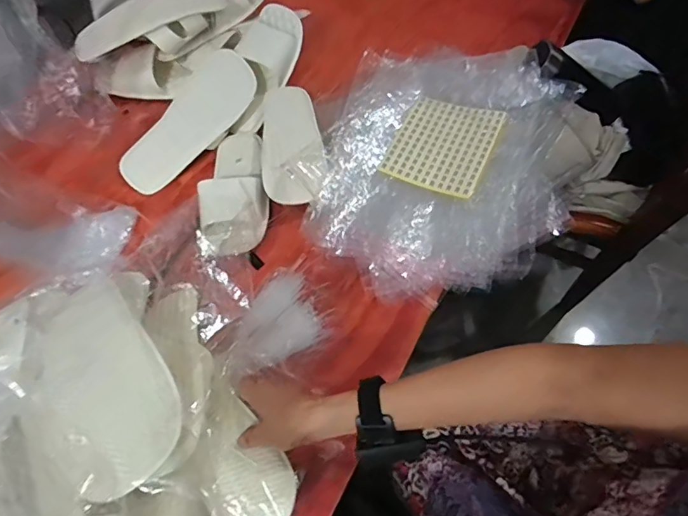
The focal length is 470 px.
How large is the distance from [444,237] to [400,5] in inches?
23.96

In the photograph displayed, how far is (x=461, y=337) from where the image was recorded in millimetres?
1121

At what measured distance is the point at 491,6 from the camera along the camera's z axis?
3.042 feet

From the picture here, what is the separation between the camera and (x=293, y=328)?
663 mm

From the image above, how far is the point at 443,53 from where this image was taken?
836 mm

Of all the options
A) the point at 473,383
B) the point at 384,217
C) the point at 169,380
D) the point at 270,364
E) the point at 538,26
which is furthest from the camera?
the point at 538,26

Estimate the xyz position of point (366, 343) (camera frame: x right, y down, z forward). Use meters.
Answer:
(0.032, 0.116, 0.653)

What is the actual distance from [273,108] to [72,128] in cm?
38.2

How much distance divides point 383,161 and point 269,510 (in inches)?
19.92

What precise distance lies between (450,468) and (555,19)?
0.84m

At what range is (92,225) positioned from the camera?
0.74m

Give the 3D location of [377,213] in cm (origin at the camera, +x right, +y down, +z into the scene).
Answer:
(5.3, -6.9, 71.8)

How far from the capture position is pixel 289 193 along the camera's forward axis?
720 mm

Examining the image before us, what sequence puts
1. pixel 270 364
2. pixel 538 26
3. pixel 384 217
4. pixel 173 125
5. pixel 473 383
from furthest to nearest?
pixel 538 26
pixel 173 125
pixel 384 217
pixel 270 364
pixel 473 383

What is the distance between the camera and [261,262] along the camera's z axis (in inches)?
28.96

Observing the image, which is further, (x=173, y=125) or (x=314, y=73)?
(x=314, y=73)

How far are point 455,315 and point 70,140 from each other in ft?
2.86

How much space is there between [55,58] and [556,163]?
2.839 feet

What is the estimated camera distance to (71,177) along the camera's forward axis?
35.42 inches

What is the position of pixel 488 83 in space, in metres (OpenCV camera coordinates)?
(0.242, -0.292, 0.751)

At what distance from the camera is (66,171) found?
0.89 meters

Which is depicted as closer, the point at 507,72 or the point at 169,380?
the point at 169,380

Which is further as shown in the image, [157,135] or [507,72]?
[157,135]
